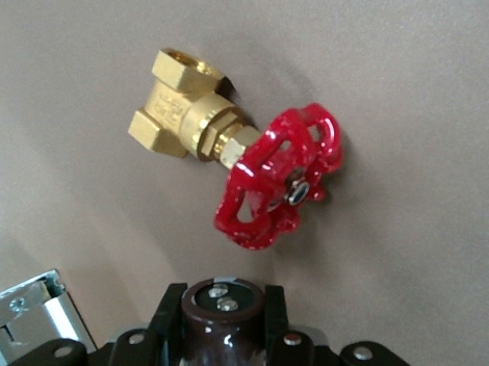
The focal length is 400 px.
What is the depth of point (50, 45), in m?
0.18
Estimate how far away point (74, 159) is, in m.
0.19
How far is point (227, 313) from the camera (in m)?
0.13
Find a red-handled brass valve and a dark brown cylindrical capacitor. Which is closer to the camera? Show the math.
Red-handled brass valve: pixel (278, 165), depth ≈ 11.1 cm
Dark brown cylindrical capacitor: pixel (222, 308), depth ≈ 13.9 cm
Compare the depths: 11.1 < 13.9
Answer: red-handled brass valve
